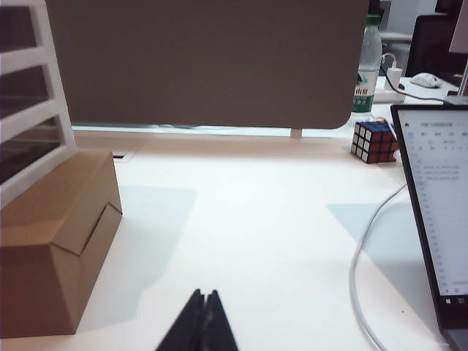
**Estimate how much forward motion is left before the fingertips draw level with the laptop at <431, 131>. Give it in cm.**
Counting only the direction the gripper points, the laptop at <431, 131> is ahead of the jaw tips by 22.8 centimetres.

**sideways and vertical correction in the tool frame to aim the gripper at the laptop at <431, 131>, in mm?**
The in-plane displacement from the gripper axis to the laptop at <431, 131> amounts to 185 millimetres right and 47 millimetres down.

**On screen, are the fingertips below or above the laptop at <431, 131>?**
The fingertips appear below the laptop at <431, 131> in the picture.

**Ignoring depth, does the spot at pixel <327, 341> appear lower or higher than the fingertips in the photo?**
The spot at pixel <327, 341> is lower in the photo.

